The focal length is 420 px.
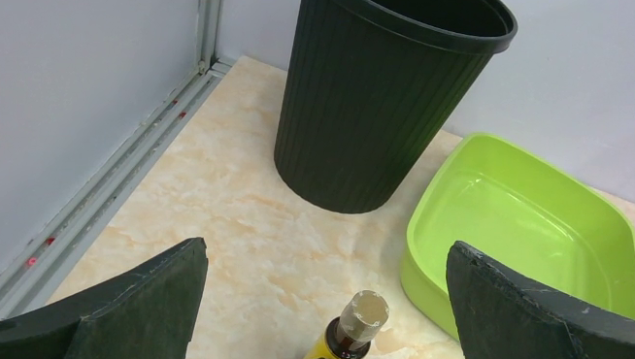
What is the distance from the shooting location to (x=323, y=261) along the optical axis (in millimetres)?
495

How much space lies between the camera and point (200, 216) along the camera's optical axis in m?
0.491

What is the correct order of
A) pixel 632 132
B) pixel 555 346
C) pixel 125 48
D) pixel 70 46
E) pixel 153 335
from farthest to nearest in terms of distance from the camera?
pixel 632 132 > pixel 125 48 > pixel 70 46 > pixel 153 335 > pixel 555 346

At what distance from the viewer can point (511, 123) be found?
757 mm

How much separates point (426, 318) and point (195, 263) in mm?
402

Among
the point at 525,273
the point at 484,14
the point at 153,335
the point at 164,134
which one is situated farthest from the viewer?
the point at 164,134

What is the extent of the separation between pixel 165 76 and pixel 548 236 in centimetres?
64.9

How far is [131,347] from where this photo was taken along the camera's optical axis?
0.092m

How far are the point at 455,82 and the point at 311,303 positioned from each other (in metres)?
0.273

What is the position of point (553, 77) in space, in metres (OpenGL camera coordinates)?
(0.389, 0.169, -0.689)

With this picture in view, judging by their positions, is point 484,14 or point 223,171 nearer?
point 484,14

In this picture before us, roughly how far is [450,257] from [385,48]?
0.280 m

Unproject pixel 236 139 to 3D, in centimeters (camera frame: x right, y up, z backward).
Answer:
(-11.7, 5.7, -60.7)

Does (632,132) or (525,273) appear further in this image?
(632,132)

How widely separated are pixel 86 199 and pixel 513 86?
26.59 inches

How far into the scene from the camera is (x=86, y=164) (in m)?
0.530

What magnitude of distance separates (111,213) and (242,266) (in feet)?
0.523

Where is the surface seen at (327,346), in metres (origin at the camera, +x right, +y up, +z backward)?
(0.008, -0.127, -0.312)

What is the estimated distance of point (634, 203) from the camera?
2.613 feet

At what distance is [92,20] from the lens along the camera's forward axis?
0.449 m

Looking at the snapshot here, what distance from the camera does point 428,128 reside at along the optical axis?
47.0cm

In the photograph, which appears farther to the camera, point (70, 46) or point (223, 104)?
point (223, 104)

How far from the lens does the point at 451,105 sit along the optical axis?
459mm
